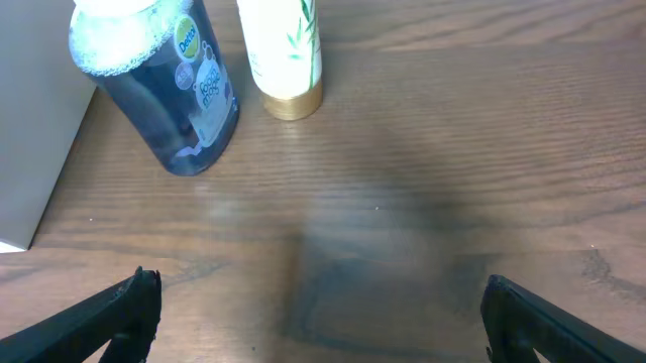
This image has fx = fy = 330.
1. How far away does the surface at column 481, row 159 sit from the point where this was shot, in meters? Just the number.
0.218
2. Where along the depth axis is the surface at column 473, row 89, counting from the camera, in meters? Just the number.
0.250
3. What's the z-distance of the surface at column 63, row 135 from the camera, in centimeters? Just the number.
23.3
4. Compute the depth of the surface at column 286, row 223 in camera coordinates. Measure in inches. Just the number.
7.9
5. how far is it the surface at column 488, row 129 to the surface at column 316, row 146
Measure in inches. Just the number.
4.8
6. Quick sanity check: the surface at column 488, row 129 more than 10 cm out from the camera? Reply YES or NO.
YES.
